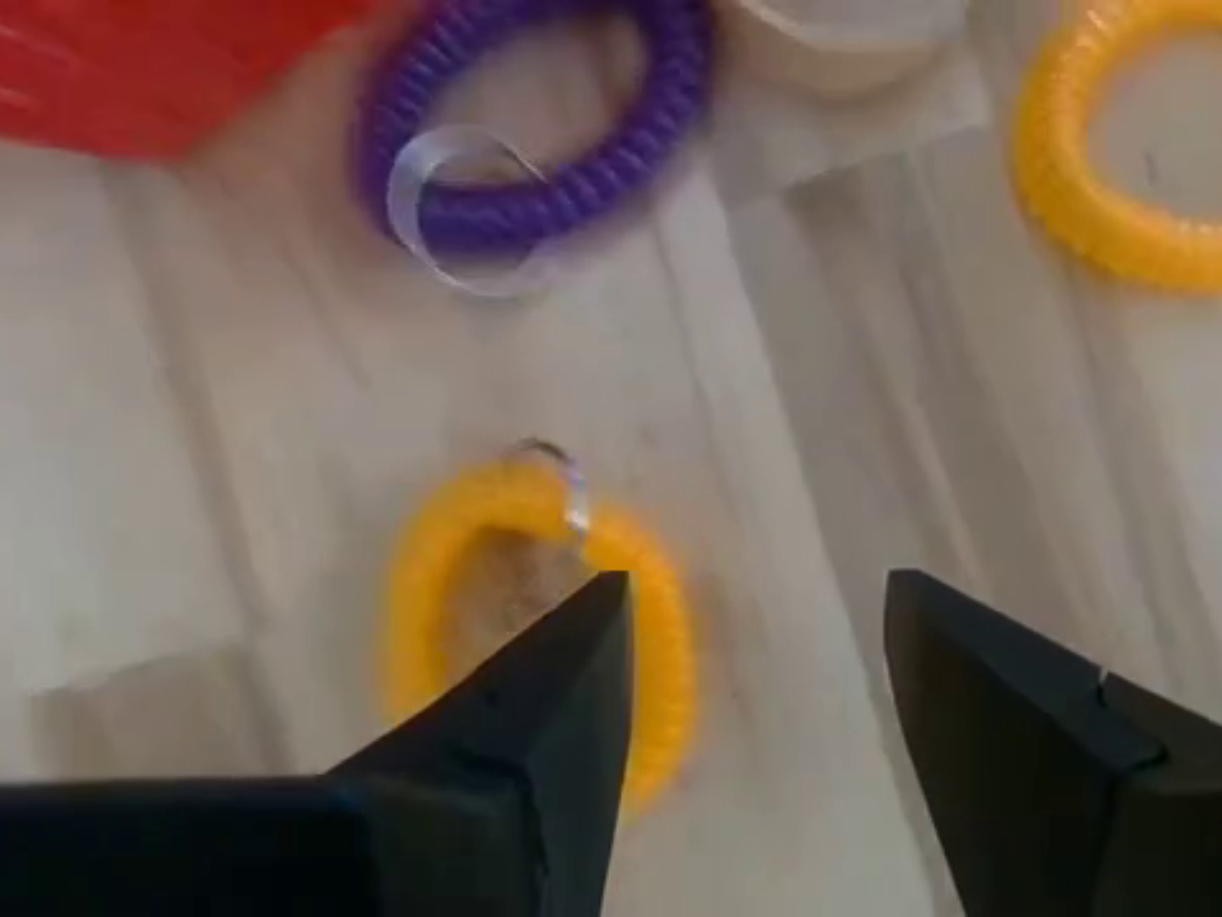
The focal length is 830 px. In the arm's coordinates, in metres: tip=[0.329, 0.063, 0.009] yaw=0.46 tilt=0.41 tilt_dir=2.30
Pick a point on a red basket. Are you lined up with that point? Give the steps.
Red basket: at (110, 77)
Spot straight below the gripper: (779, 581)
Error right in the picture ~ -0.087 m
Error up in the picture ~ 0.068 m
Picture right, in the arm's axes = (cos(yaw), sin(yaw)) = (cos(0.46), sin(0.46)) = (0.896, 0.444)
Picture up, in the arm's axes = (-sin(yaw), cos(yaw)) = (-0.444, 0.896)
Move = error right * picture right + error up * picture up = -0.087 * (0.896, 0.444) + 0.068 * (-0.444, 0.896) = (-0.108, 0.022) m
New position = tip + move = (0.329, 0.063) + (-0.108, 0.022) = (0.221, 0.085) m
Length of the move = sqrt((-0.108)**2 + 0.022**2) = 0.110 m
Lined up (within 0.02 m)? 0.110 >= 0.02, so no
